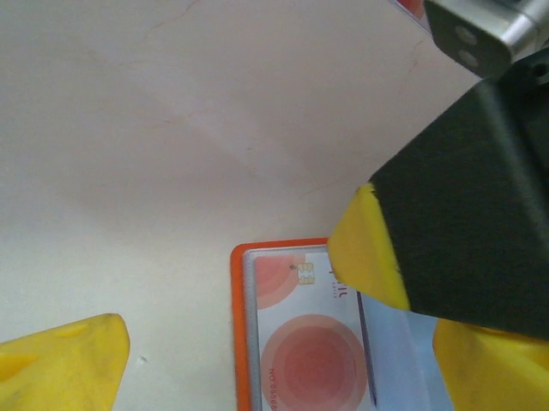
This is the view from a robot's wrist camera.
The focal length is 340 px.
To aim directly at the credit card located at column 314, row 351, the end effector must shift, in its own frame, down.
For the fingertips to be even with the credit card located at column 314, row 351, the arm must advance 6 centimetres.
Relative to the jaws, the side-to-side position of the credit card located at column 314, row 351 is 2 centimetres right.
